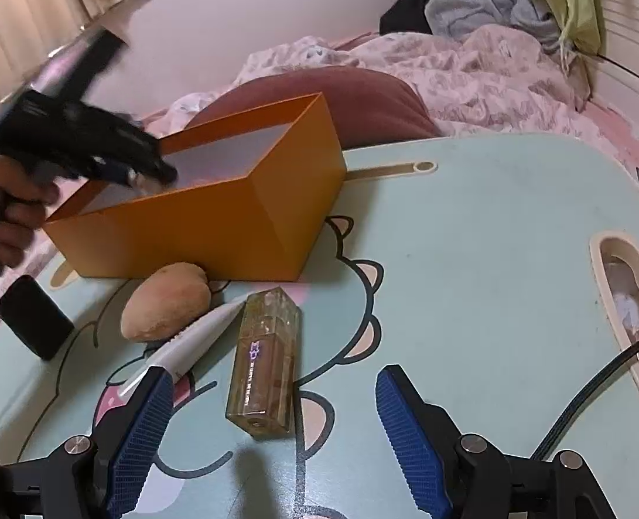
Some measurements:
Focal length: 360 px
The real-world distance between the mint cartoon lap table located at (x=479, y=242) and the white pen located at (x=187, y=347) is approximately 16 centimetres.
The distance from the camera to the tan heart-shaped plush located at (x=165, y=300) is 17 centimetres.
Along the camera's viewing axis, the mint cartoon lap table located at (x=479, y=242) is 18 centimetres out.
The black case located at (x=34, y=309) lies at roughly 20 centimetres from the camera.
The range from the camera to the orange box located at (x=217, y=225) is 18 centimetres.
